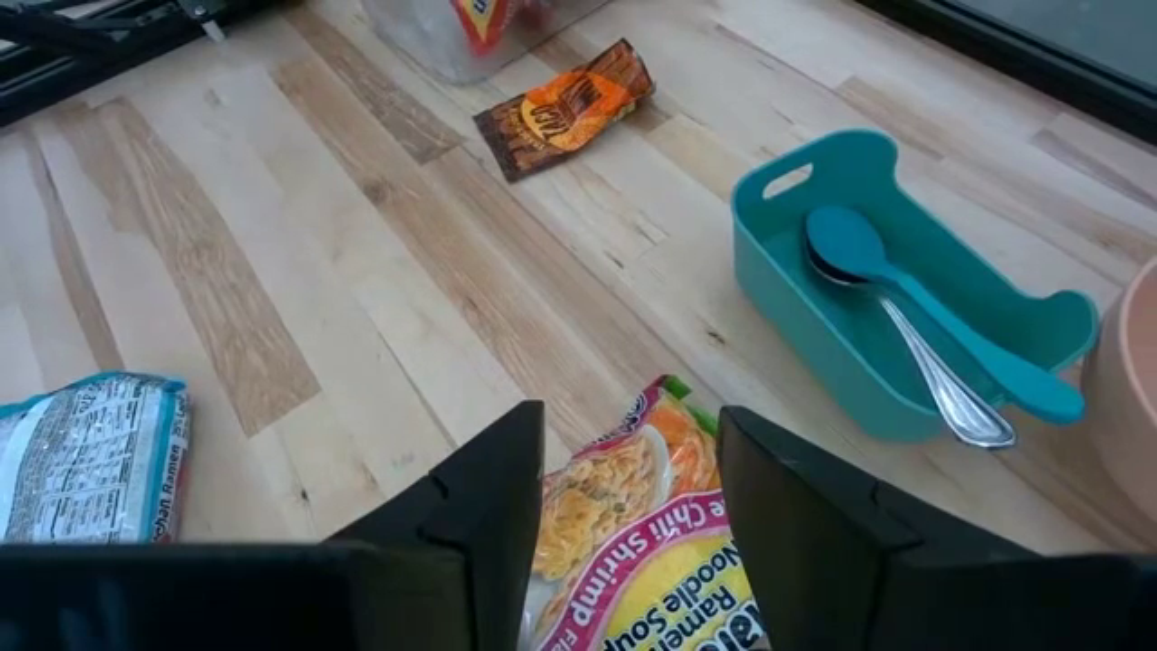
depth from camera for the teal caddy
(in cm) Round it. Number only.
28
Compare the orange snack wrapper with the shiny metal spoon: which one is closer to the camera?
shiny metal spoon
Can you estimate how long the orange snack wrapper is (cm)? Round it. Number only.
12
